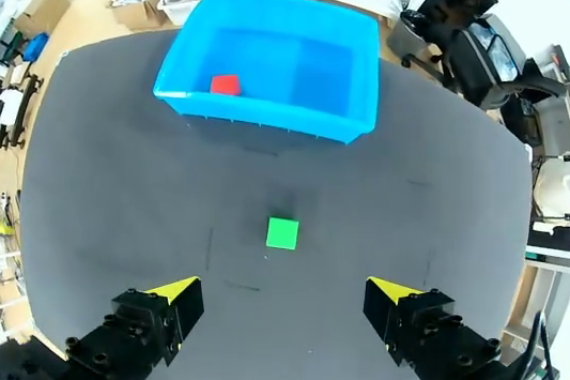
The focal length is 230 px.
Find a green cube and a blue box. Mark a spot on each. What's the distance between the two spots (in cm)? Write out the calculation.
Green cube: at (281, 232), depth: about 22.6 cm
Blue box: at (286, 115), depth: about 20.6 cm
Difference across the image: about 11.4 cm
Depth difference = 22.6 - 20.6 = 2.0 cm
Distance = sqrt(difference across the image^2 + depth difference^2) = sqrt(11.4^2 + 2.0^2) = 11.6 cm
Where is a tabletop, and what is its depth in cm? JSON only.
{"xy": [125, 188], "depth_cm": 23.6}
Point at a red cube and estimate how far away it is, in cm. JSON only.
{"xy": [226, 85], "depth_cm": 22.1}
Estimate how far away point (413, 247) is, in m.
0.269
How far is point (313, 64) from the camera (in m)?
0.259
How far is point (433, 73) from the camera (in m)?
0.958
